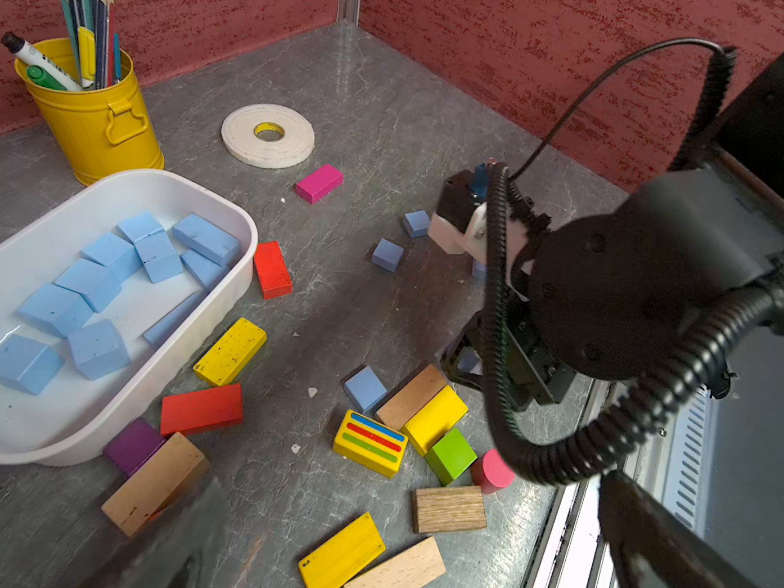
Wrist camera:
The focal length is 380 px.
Q: distance from the wooden block at x=177, y=466 to the red block at x=207, y=409?
A: Just about 4.7 cm.
Q: Width of the red block at x=207, y=409 please.
A: Looks like 3.2 cm.
Q: Estimate depth: the red block at x=207, y=409.
A: Depth: 31.7 cm.
